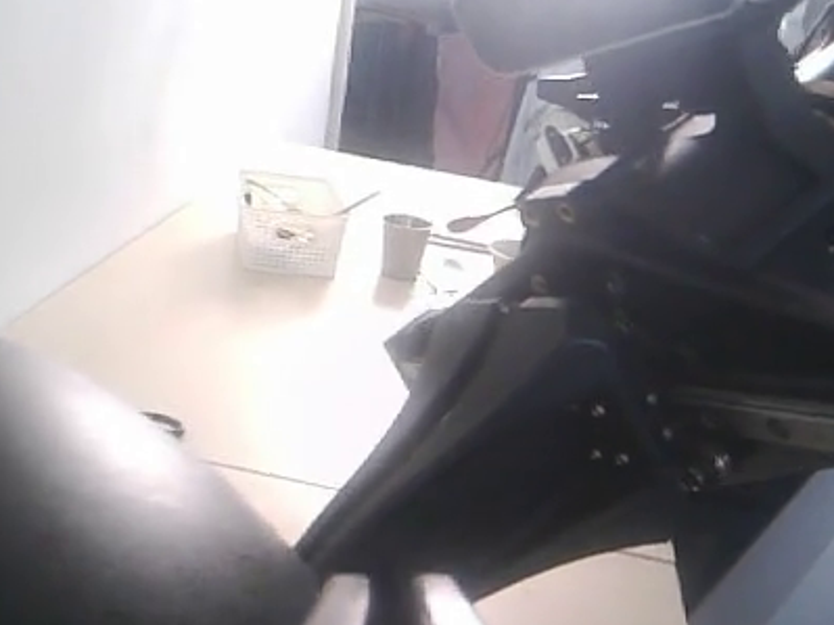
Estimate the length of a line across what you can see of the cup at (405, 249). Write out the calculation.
Real span ≈ 8.5 cm
Edges: (404, 283), (408, 214)
Apparent span = √((408 - 404)² + (283 - 214)²) = 69 px
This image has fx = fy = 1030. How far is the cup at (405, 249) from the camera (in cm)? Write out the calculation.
Depth = focal length · real span / apparent span = 1030 · 8.5 / 69 = 126.9 cm
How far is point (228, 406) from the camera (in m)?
0.909
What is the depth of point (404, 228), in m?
1.246
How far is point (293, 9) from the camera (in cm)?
166.9
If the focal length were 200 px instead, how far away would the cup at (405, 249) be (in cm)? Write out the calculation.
Depth = focal length · real span / apparent span = 200 · 8.5 / 69 = 24.6 cm
